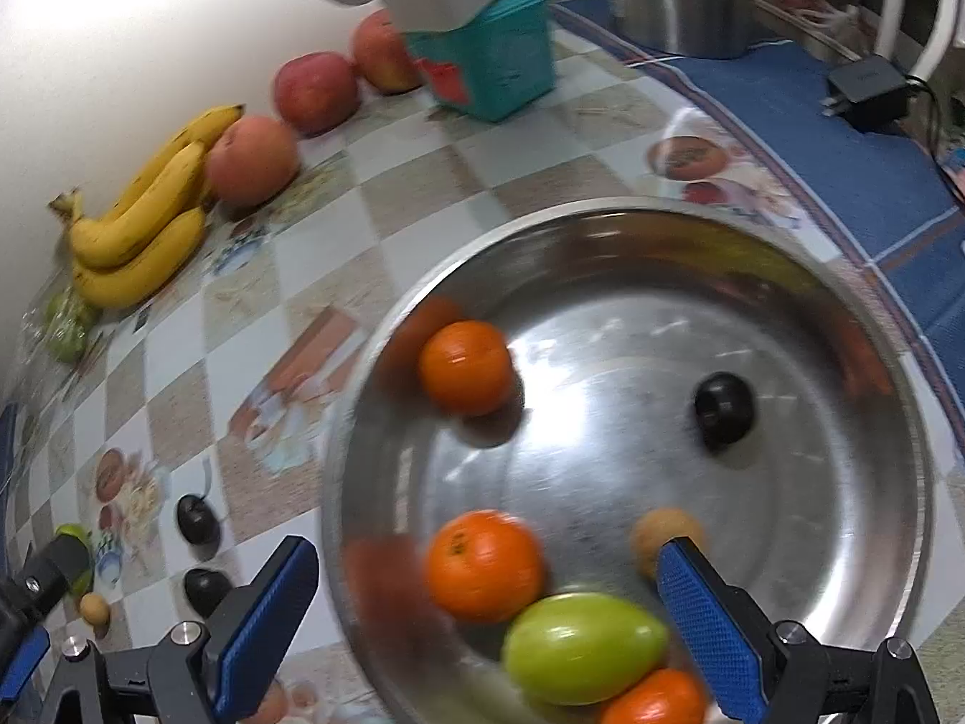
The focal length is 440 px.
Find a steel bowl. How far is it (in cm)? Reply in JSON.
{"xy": [615, 302], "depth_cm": 17.9}
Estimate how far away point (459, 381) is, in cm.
15.8
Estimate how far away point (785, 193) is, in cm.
17.6
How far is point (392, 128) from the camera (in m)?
0.262
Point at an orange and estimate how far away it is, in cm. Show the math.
Position in the image: (484, 559)
Opposite edges: (425, 566), (542, 566)
Size in the image = 542 - 425 = 117 px
Physical size ≈ 3.8 cm
Depth = focal length · physical size / size in the image = 440 · 3.8 / 117 = 14.3 cm
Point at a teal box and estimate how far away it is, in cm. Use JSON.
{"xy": [488, 66], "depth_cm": 19.6}
